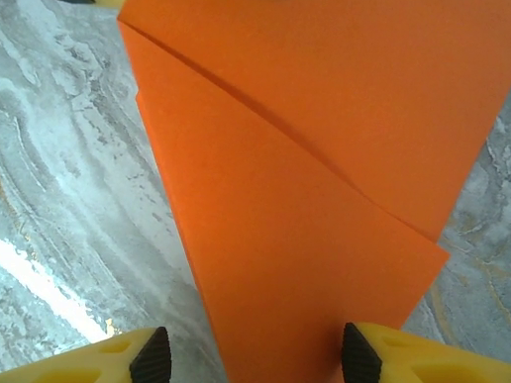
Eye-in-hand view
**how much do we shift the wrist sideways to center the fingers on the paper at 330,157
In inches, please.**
Right: 0.8 inches

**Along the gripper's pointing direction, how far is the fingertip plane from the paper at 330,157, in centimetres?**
~2.6 centimetres

